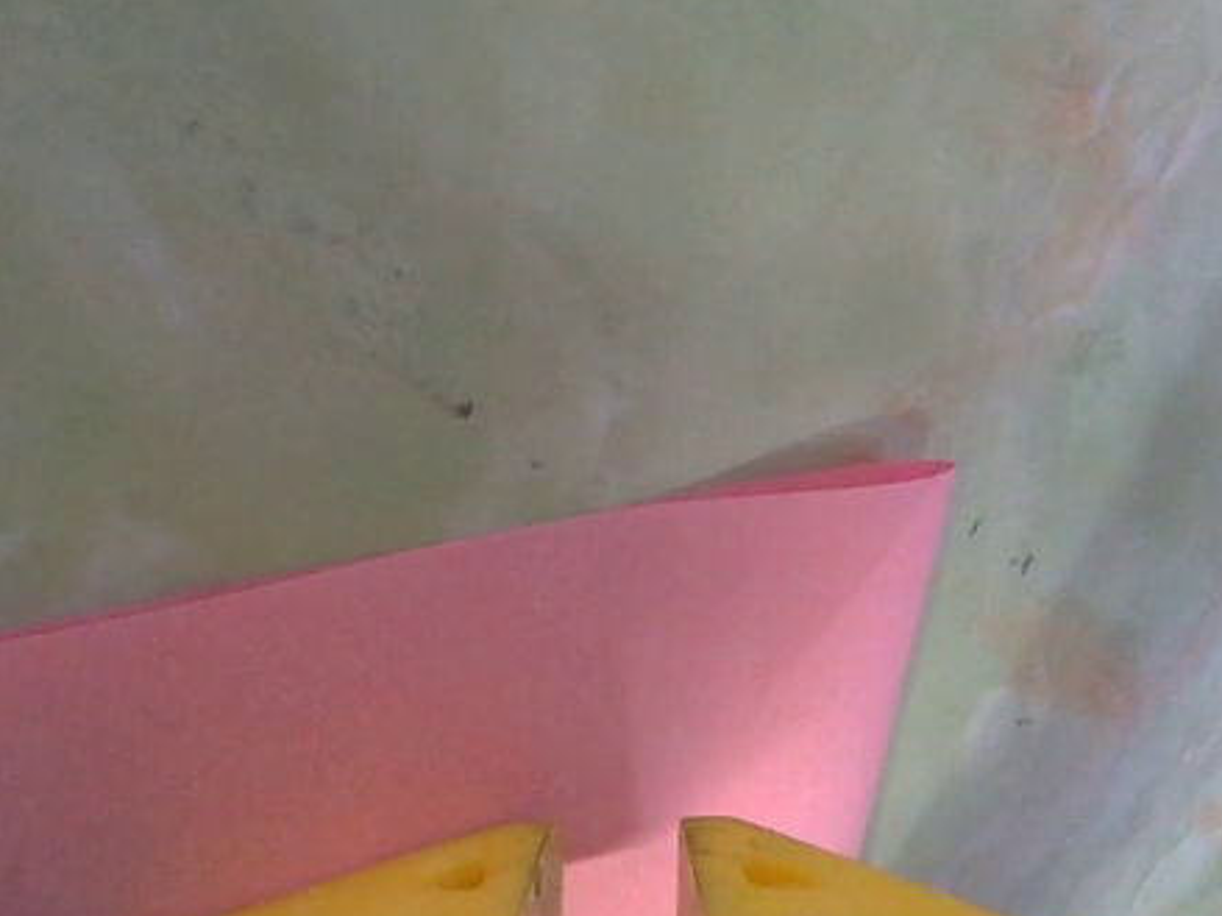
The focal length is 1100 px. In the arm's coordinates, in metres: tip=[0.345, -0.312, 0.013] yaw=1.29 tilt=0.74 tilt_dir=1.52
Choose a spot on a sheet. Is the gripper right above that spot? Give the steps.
Sheet: pixel (405, 683)
Where the gripper would land: (609, 799)
Error right in the image ≈ -0.019 m
Error up in the image ≈ 0.019 m
Image right, in the arm's axes = (cos(yaw), sin(yaw)) = (cos(1.29), sin(1.29)) = (0.277, 0.961)
Image up, in the arm's axes = (-sin(yaw), cos(yaw)) = (-0.961, 0.277)
Move = error right * image right + error up * image up = -0.019 * (0.277, 0.961) + 0.019 * (-0.961, 0.277) = (-0.024, -0.013) m
Goal = tip + move = (0.345, -0.312) + (-0.024, -0.013) = (0.321, -0.325) m
Distance to move = sqrt((-0.024)^2 + (-0.013)^2) = 0.027 m
Lined up (within 0.02 m)? 0.027 >= 0.02, so no
